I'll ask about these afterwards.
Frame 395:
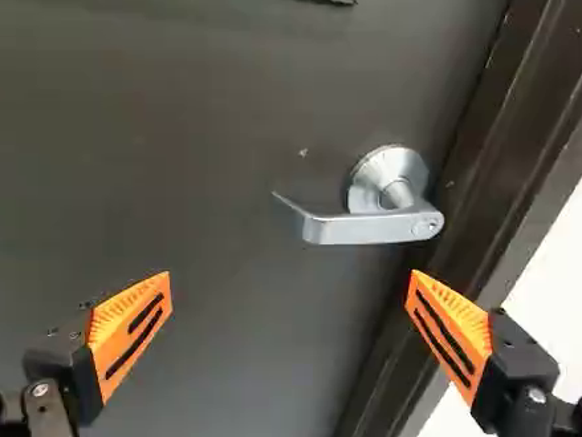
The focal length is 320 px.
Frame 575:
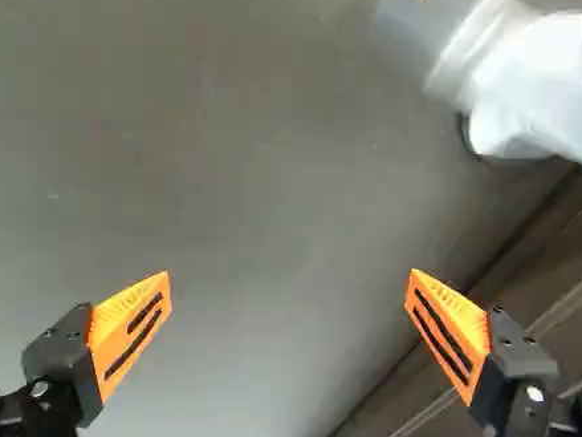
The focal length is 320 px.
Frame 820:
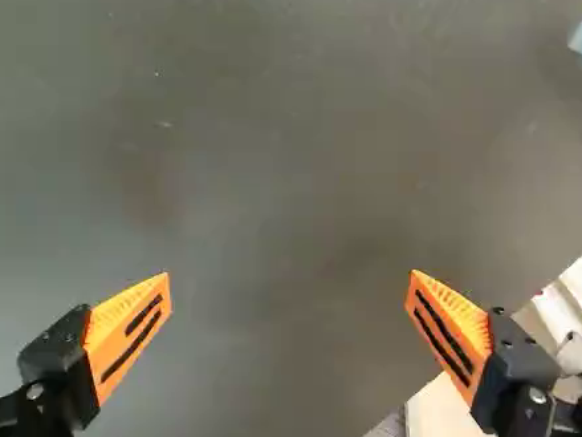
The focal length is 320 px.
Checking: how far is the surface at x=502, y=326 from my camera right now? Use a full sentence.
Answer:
Relative to the camera, the surface at x=502, y=326 sits at a depth of 124 mm.
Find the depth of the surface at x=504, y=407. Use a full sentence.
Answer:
Judging by eye, the surface at x=504, y=407 is 110 mm from the camera.
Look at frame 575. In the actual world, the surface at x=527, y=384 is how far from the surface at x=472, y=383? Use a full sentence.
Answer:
From the surface at x=527, y=384 to the surface at x=472, y=383 it is 18 mm.
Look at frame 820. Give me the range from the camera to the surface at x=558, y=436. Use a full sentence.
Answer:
The distance between the lens and the surface at x=558, y=436 is 105 mm.
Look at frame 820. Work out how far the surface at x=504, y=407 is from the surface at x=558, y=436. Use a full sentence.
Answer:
Taking depth into account, the surface at x=504, y=407 and the surface at x=558, y=436 are 17 mm apart.
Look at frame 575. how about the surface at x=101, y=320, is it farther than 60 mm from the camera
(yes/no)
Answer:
yes
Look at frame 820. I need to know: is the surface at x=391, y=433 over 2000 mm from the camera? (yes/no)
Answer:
no
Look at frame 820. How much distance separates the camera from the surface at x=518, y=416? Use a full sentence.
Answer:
Relative to the camera, the surface at x=518, y=416 sits at a depth of 100 mm.
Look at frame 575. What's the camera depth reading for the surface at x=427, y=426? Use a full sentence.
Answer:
The surface at x=427, y=426 lies at roughly 335 mm from the camera.
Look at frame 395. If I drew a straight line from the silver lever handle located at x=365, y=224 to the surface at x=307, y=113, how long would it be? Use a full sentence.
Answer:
In the real scene, the silver lever handle located at x=365, y=224 and the surface at x=307, y=113 are separated by 100 mm, point to point.
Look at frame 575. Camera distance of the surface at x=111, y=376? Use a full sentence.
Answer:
The z-distance from the camera to the surface at x=111, y=376 is 131 mm.
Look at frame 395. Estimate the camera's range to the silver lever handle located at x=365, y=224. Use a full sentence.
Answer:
The silver lever handle located at x=365, y=224 appears at a camera distance of 243 mm.
